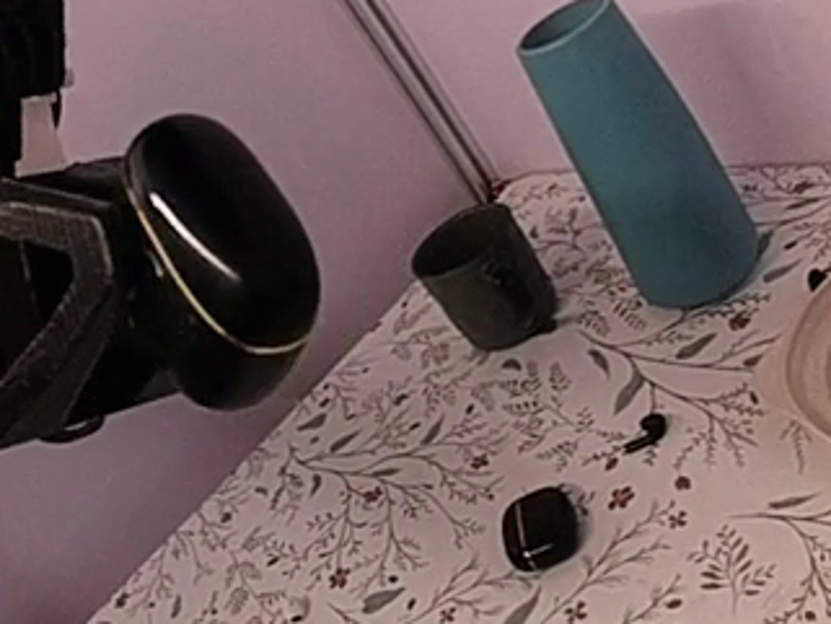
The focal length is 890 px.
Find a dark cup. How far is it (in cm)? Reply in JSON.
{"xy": [477, 267], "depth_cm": 64.6}
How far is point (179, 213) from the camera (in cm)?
14.9
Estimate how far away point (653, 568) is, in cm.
44.5
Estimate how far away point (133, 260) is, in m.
0.159
